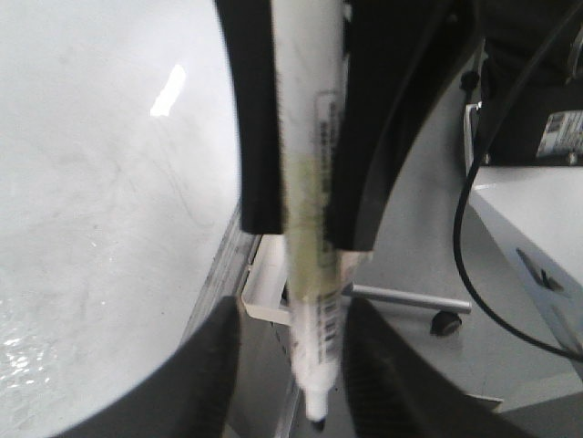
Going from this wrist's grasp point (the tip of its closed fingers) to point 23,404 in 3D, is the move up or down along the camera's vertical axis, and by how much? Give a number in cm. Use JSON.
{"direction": "down", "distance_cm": 5.5}

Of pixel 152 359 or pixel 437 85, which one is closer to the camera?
pixel 437 85

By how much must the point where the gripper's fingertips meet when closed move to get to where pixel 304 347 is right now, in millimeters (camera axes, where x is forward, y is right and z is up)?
(15, 4, -10)

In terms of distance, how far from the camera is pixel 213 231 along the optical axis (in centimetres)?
28.7

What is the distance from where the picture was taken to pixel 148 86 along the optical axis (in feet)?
0.961

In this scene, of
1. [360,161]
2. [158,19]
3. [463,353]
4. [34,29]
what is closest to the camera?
[360,161]

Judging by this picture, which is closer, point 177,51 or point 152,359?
point 152,359

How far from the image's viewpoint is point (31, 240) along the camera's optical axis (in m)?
0.219

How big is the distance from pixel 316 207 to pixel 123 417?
0.206 feet

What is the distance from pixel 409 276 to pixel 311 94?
123.0 cm

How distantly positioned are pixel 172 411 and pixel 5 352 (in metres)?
0.174

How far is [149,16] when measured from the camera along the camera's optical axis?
0.313 m

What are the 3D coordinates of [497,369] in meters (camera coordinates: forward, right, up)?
(1.136, 0.515, -0.421)

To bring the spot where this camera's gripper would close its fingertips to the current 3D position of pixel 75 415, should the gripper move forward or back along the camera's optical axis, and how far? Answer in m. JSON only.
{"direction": "forward", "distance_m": 0.090}

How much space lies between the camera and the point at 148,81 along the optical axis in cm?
29.4

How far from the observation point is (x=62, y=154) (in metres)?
0.243

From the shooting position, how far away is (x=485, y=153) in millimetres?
409

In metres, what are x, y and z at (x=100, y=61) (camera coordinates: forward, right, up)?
(0.276, -0.117, 0.085)

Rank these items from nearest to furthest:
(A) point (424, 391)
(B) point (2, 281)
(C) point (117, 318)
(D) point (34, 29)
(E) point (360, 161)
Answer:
(A) point (424, 391) < (E) point (360, 161) < (B) point (2, 281) < (C) point (117, 318) < (D) point (34, 29)

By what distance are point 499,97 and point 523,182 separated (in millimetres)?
91

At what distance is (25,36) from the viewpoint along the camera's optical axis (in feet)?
0.826

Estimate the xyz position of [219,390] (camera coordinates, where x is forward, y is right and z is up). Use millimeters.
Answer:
(98, -16, -41)

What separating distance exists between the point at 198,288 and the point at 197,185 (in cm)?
6.7

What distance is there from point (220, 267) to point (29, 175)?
0.377ft

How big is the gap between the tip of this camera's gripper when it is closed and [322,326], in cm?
1.4

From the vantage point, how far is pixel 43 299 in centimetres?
21.3

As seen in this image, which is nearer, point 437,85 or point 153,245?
point 437,85
